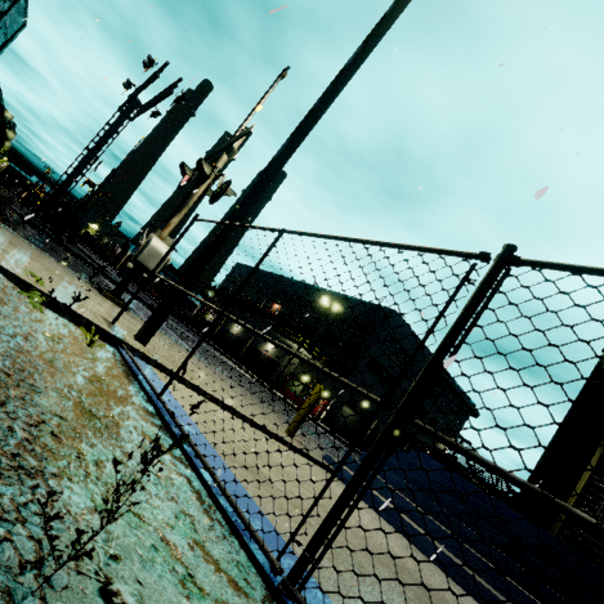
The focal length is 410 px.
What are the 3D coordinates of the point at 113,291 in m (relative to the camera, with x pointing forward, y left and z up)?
(9.19, 4.31, 0.22)

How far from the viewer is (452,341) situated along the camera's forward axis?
7.27ft

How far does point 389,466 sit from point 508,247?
7.79 metres

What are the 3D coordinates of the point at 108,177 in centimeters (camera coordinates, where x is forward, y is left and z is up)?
(2307, 1097, 700)

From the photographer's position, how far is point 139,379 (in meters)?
4.19

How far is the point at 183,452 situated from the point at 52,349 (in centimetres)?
139

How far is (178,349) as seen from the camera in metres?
9.27

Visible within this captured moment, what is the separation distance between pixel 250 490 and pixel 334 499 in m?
2.68

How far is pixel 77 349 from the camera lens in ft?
12.5

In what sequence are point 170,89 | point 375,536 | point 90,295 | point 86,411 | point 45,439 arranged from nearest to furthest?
point 45,439
point 86,411
point 375,536
point 90,295
point 170,89

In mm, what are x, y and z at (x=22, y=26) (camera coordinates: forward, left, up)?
(40971, 27934, 27325)

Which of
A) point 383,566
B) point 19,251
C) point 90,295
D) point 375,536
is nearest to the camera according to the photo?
point 383,566

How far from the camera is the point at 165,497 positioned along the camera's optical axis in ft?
7.03

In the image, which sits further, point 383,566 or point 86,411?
point 383,566

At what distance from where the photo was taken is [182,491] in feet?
7.80

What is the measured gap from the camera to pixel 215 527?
223 cm

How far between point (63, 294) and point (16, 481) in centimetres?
453

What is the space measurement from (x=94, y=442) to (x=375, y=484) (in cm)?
684

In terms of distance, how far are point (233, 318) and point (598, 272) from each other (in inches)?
106

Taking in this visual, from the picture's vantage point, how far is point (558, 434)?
35.0ft

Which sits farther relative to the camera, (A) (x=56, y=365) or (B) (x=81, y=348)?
(B) (x=81, y=348)

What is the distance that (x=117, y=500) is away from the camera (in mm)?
1110

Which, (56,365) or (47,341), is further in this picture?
(47,341)
